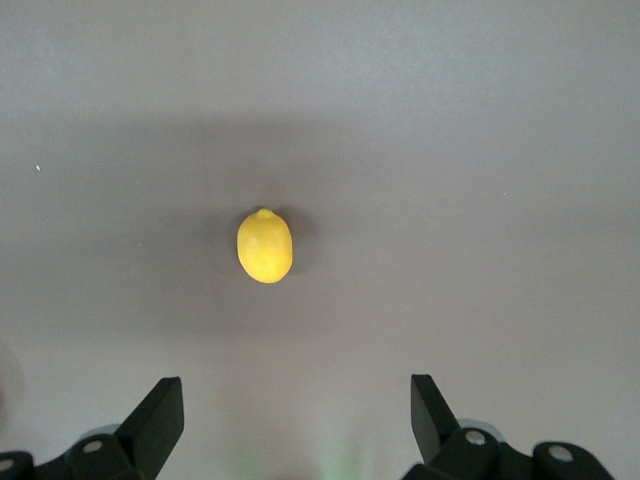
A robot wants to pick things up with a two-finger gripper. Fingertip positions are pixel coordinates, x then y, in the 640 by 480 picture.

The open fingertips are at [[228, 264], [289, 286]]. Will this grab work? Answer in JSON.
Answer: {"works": false, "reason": "slips"}

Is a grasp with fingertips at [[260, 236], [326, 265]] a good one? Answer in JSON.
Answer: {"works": false, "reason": "finger_hits_object"}

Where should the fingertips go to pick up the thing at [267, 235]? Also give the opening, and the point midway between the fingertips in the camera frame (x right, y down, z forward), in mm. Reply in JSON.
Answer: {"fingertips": [[232, 244], [300, 245]], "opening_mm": 81, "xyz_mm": [-66, 4, 462]}

